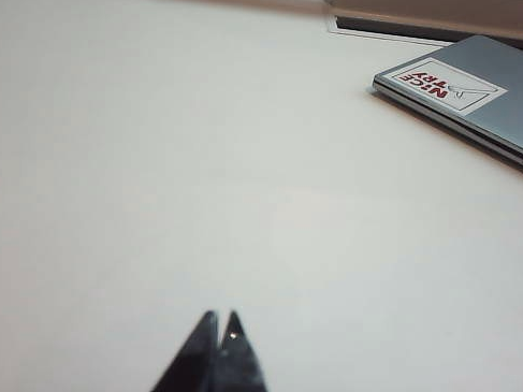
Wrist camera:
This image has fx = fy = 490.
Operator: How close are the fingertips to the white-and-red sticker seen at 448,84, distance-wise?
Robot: 44.4cm
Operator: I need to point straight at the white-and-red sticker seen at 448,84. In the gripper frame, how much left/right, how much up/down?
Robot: 18.4cm to the right, then 11.2cm down
